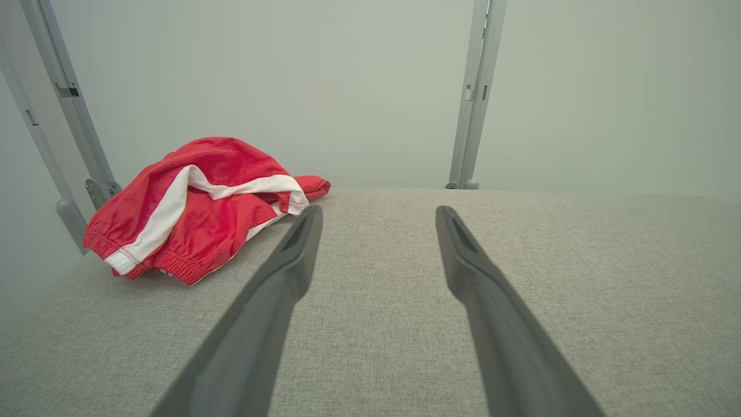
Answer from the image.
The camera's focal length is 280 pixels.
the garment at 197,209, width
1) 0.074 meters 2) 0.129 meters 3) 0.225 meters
2)

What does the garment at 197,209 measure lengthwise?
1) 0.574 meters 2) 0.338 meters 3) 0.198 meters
3)

